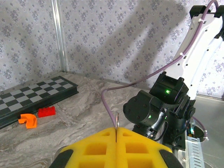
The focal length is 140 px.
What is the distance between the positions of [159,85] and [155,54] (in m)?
0.442

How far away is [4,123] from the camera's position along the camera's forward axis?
49.3cm

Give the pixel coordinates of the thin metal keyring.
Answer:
(117,120)

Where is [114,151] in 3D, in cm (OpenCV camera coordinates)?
(0.0, 3.1, 6.3)

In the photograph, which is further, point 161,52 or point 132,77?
point 132,77

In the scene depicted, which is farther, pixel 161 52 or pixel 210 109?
pixel 161 52

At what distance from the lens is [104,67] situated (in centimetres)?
90.7

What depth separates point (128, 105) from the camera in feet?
0.993

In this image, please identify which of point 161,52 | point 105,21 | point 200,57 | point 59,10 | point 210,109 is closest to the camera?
point 200,57

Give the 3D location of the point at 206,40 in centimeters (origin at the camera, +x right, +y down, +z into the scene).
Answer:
(23.1, -10.9, 33.7)

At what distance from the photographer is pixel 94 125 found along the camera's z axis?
1.700 ft

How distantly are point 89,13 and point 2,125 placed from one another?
2.269ft

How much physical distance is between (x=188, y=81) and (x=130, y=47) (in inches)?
19.43

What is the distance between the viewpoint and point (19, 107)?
0.537 meters

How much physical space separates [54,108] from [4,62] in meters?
0.355

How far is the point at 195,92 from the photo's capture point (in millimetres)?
420

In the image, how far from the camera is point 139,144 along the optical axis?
0.071 meters

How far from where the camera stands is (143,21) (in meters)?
0.705
